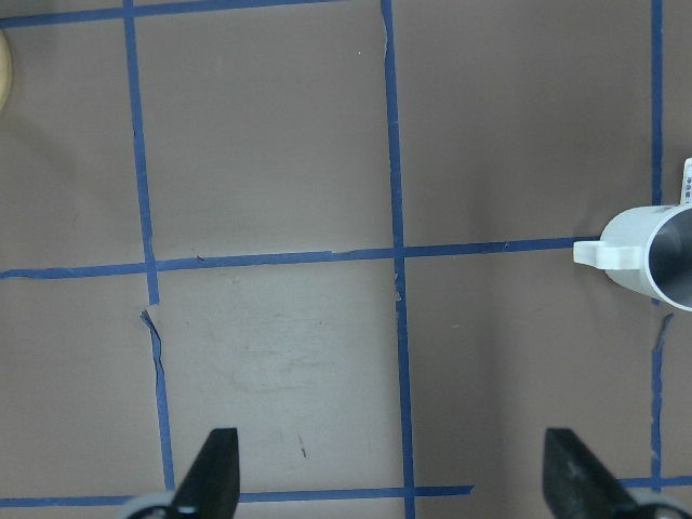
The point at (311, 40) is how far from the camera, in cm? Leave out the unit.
46.1
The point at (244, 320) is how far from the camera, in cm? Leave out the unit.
48.6
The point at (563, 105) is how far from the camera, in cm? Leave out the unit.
45.8
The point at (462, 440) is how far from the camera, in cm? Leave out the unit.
49.0
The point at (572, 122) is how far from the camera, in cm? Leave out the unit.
45.9
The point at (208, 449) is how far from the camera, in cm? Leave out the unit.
13.0
